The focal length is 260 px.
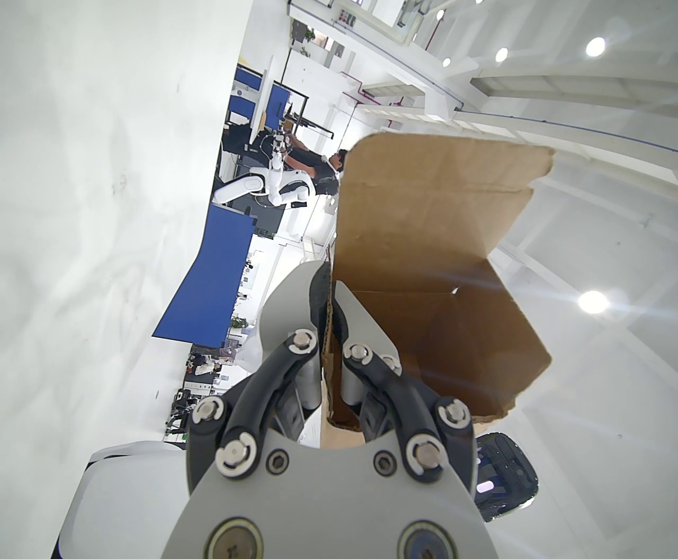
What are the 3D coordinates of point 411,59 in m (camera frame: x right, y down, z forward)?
(1.859, -5.177, 5.474)

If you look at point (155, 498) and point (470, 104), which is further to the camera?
point (470, 104)

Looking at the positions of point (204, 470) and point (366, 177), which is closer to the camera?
point (204, 470)

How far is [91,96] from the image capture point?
13.7 cm

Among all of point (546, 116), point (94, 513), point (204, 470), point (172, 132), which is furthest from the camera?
point (546, 116)

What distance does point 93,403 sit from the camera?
9.83 inches

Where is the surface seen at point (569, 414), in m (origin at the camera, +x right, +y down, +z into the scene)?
(3.924, 2.102, 3.857)

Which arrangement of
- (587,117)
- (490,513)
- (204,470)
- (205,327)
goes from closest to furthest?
(204,470) < (490,513) < (205,327) < (587,117)

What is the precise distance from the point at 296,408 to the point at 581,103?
21.859 feet

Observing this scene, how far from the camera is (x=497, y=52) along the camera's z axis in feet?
16.240

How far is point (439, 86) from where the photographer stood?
5.725m

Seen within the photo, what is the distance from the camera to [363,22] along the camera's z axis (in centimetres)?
506.3

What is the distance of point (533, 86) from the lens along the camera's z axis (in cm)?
454.8

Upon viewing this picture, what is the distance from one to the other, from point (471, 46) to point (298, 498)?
856.0 centimetres

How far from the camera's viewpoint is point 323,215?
7.840 metres

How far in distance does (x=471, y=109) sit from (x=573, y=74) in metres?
2.437

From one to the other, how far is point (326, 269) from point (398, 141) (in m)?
0.069

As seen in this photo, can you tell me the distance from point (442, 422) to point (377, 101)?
9.212 m

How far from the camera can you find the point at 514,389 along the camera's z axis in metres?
0.144

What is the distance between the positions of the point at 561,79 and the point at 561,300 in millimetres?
3921

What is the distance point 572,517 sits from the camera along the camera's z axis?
351.4cm

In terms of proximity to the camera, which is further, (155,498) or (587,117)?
(587,117)

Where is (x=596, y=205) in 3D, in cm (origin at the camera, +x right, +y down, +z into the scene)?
(441.9, -135.6, 388.2)
